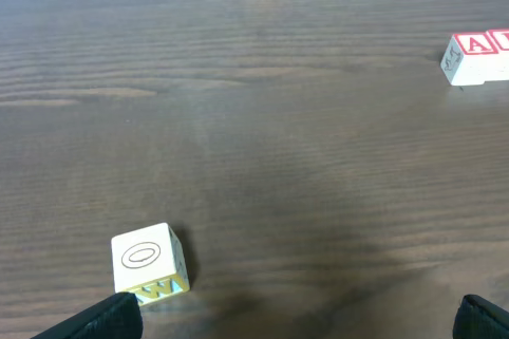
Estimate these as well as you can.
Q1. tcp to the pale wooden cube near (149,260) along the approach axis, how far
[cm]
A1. ~6.7 centimetres.

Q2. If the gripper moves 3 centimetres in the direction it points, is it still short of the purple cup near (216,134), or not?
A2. I'd need a view that shows the purple cup, and this one doesn't.

